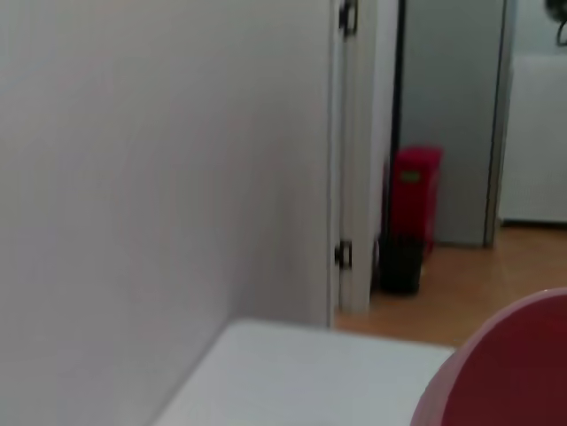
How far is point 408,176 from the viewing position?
2133mm

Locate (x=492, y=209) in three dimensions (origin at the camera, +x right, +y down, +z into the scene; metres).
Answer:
(0.928, -0.024, 2.352)

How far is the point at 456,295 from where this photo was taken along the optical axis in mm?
1991

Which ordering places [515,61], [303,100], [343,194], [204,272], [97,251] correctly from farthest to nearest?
[515,61], [343,194], [303,100], [204,272], [97,251]

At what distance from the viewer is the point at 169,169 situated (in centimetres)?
53.7

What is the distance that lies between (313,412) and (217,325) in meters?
0.18

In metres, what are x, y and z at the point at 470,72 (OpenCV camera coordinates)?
(0.780, -0.577, 2.198)

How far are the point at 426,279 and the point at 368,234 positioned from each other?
22.84 inches

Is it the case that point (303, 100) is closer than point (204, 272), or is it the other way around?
point (204, 272)

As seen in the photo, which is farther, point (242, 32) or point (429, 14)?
point (429, 14)

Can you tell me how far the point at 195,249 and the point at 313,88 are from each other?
0.47 metres

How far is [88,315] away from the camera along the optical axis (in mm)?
440

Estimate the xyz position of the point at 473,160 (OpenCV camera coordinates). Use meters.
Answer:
(0.831, -0.234, 2.306)

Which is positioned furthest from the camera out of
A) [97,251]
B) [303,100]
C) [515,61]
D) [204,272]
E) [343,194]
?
[515,61]

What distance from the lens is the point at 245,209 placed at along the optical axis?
730 mm

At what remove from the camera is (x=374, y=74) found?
1.51 m

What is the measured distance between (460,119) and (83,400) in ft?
6.92

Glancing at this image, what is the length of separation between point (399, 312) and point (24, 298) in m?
1.64

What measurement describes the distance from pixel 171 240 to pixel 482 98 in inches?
78.11

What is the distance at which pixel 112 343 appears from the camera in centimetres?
47.4

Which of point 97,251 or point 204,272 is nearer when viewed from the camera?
point 97,251

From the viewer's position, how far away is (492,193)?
7.644 ft

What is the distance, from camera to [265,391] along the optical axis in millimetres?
570
